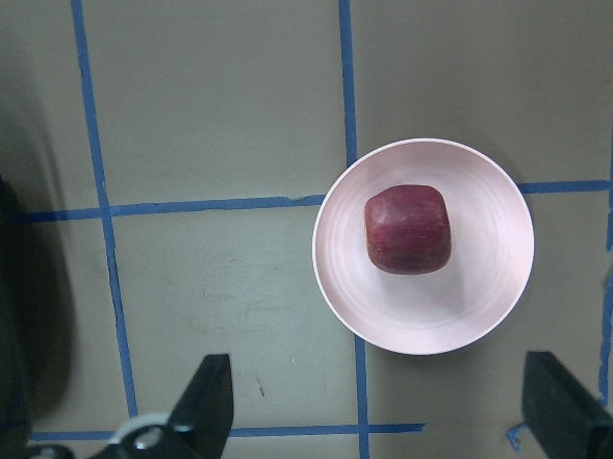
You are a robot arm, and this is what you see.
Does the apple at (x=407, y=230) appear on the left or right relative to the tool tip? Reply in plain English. With the gripper as reference, the apple at (x=407, y=230) sits to the right.
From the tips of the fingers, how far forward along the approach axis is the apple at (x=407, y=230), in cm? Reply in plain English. Along the tool axis, the apple at (x=407, y=230) sits beyond the tool tip by 22.3 centimeters.
